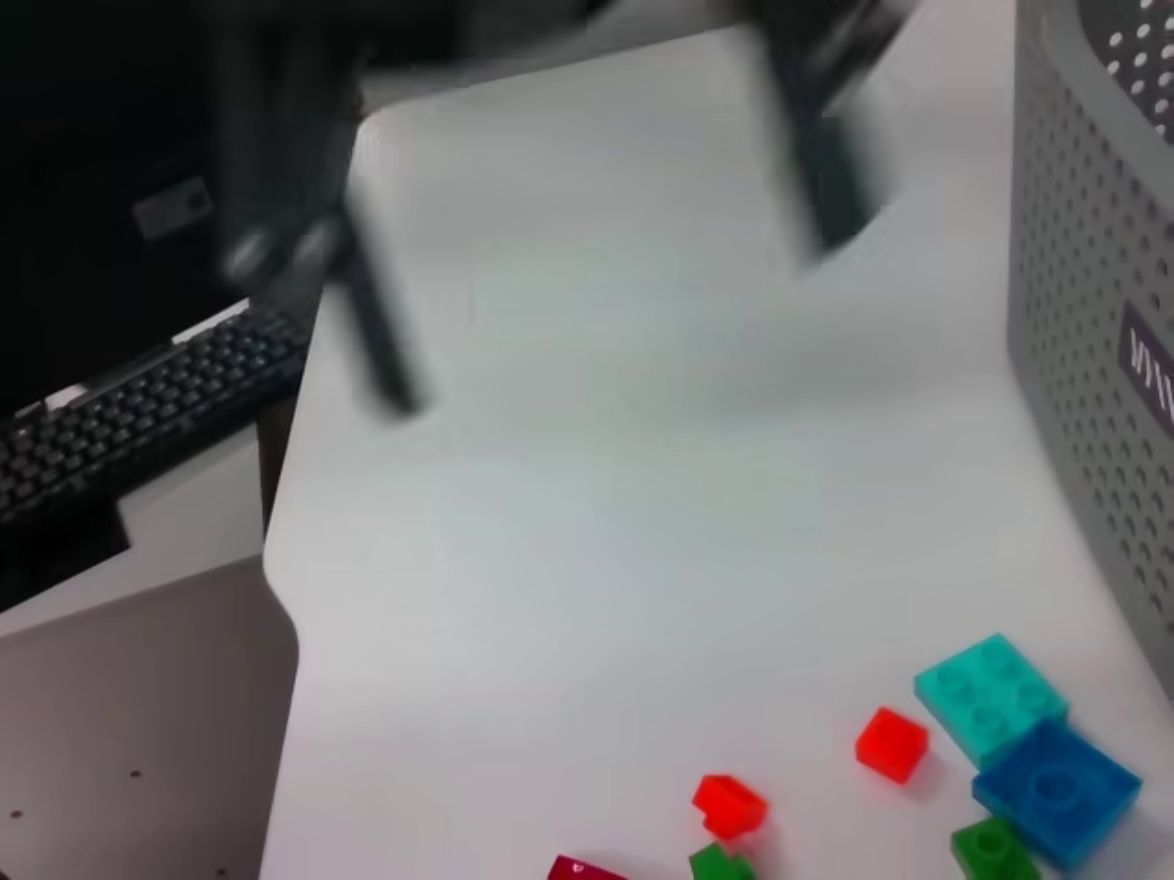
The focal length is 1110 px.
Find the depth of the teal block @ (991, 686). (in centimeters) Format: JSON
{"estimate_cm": 32.7}

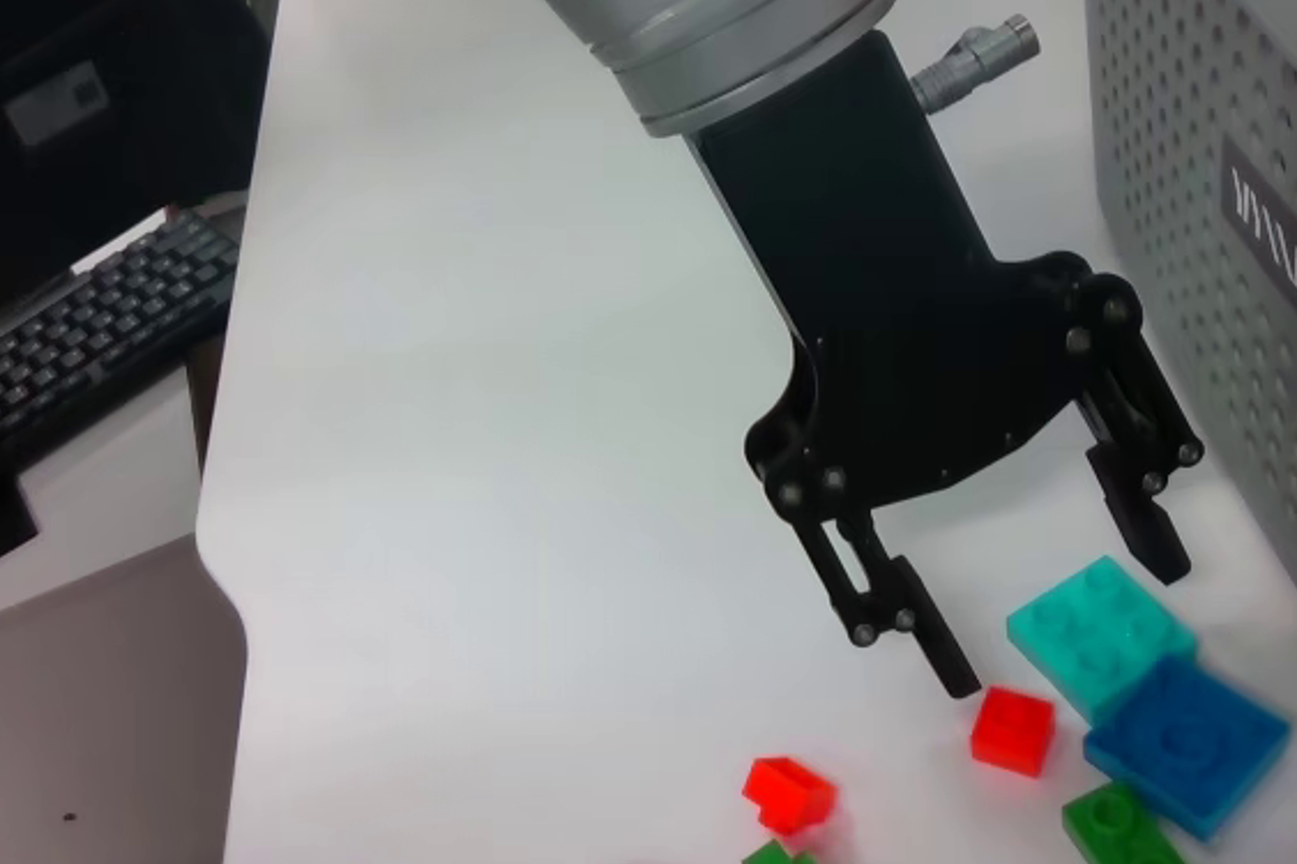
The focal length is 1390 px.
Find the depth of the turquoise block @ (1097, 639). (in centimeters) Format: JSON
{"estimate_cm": 32.9}

